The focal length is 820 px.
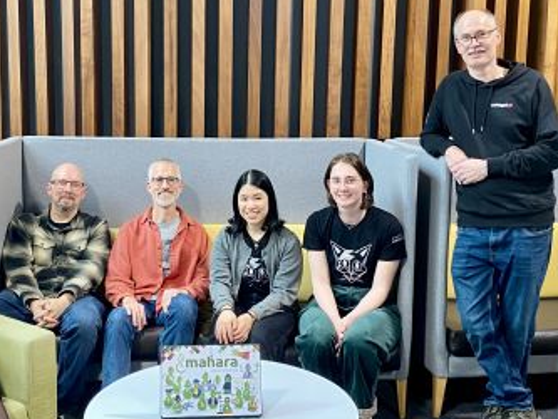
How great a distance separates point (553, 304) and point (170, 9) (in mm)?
2264

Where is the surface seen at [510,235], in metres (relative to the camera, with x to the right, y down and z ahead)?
(0.82, 0.09, 2.98)

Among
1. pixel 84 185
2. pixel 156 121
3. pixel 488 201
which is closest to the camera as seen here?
pixel 488 201

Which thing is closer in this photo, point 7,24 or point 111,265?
point 111,265

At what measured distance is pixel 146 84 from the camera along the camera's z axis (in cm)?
404

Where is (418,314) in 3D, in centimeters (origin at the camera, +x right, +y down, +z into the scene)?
(58, 44, 349)

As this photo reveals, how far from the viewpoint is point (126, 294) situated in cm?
325

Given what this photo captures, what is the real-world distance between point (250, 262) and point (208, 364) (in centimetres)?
102

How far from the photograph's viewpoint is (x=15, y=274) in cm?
327

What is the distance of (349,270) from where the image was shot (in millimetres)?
3242

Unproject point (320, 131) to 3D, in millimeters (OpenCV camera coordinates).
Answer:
(220, -413, 4330)

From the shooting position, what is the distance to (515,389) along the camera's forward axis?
3.14m

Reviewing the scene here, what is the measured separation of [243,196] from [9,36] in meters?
1.67

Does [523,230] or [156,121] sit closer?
[523,230]

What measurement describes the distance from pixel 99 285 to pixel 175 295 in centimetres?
35

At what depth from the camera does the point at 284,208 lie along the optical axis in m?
3.84

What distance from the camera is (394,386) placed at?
368 cm

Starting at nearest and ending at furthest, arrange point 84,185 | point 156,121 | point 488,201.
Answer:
point 488,201
point 84,185
point 156,121

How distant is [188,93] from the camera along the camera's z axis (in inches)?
167

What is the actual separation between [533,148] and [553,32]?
1.59m

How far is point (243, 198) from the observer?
10.7ft

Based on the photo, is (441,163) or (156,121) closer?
(441,163)

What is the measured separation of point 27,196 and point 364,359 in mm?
1718
